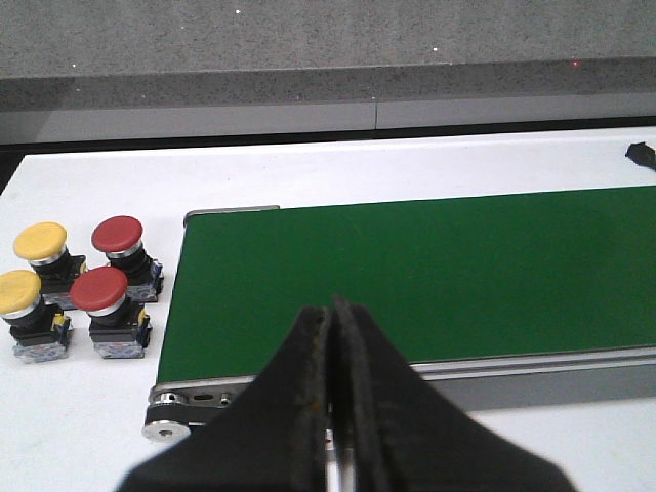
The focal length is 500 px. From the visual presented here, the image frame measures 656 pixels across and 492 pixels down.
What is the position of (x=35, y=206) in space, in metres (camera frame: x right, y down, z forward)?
(-0.306, -0.017, 0.529)

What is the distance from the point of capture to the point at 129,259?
1.314 feet

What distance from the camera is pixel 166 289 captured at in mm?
448

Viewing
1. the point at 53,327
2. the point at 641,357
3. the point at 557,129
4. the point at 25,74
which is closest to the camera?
the point at 641,357

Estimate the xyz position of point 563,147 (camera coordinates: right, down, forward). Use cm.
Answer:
(26.9, -8.7, 58.2)

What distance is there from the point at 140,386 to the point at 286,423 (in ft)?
1.160

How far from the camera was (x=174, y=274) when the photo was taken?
18.13 inches

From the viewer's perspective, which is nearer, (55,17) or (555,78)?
(555,78)

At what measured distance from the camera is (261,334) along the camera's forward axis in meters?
0.334

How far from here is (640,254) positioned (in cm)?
37.6

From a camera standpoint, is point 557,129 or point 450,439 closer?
point 450,439

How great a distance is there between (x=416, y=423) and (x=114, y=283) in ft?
1.088

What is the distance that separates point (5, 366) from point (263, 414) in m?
0.411

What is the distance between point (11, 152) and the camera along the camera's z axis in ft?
1.964

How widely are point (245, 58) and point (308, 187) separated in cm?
15.5

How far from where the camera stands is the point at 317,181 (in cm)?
54.8

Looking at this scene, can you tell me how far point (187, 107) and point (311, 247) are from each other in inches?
10.71

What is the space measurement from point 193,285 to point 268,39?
0.337 metres

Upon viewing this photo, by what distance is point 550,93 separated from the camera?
0.568 m

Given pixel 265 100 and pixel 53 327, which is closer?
pixel 53 327

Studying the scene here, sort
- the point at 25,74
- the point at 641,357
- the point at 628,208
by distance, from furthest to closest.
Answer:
the point at 25,74
the point at 628,208
the point at 641,357

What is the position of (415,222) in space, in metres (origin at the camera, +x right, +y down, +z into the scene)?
(0.070, 0.000, 0.404)

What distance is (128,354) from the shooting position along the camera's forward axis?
0.392 metres
